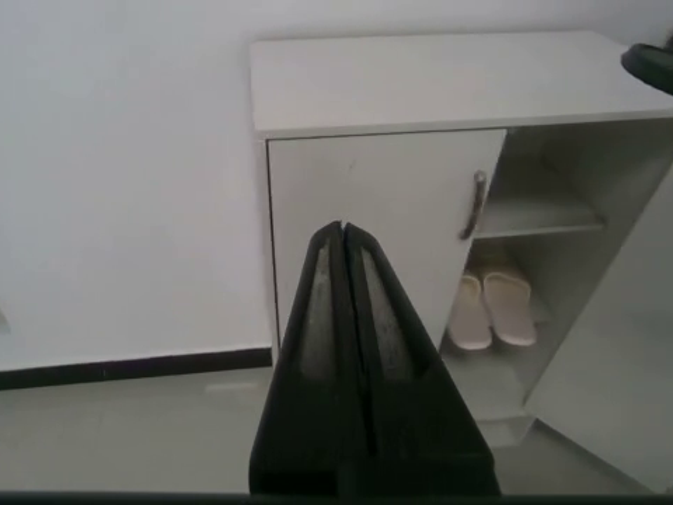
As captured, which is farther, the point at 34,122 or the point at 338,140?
the point at 34,122

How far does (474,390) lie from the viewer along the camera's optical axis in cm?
93.8

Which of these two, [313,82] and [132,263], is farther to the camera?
[132,263]

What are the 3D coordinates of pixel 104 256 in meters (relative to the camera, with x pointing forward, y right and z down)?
(0.814, -0.424, 0.006)

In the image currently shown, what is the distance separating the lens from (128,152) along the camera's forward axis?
0.694m

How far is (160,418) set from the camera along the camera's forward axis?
98.8cm

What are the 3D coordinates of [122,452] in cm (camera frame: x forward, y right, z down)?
(93.4, -45.0, 42.1)

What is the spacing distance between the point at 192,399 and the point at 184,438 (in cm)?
9.0

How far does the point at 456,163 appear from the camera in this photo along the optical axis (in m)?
0.472

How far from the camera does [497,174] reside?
0.772 m

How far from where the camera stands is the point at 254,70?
1.726 ft

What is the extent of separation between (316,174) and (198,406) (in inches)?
30.27

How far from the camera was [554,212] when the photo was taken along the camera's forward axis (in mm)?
705

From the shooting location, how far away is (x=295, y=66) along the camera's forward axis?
21.10 inches

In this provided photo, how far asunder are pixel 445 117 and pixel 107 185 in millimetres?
552

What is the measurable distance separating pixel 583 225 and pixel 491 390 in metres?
0.417

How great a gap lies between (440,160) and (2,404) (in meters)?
1.091

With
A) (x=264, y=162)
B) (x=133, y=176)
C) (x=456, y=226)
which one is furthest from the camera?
(x=133, y=176)

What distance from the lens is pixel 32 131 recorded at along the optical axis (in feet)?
2.122

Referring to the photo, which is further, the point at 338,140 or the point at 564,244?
the point at 564,244

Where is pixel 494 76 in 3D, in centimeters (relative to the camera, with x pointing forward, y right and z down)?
(52.9, 17.6, -19.7)

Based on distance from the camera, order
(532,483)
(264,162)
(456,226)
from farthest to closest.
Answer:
(532,483) → (456,226) → (264,162)

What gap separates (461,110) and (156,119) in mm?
447
